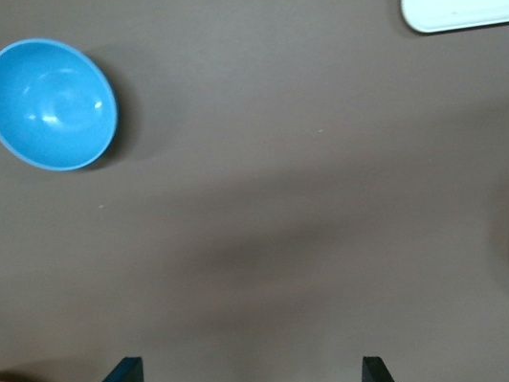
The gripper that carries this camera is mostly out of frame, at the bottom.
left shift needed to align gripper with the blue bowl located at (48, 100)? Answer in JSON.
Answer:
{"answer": true}
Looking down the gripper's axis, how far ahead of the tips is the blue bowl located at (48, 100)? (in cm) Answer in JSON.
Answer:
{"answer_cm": 28.6}
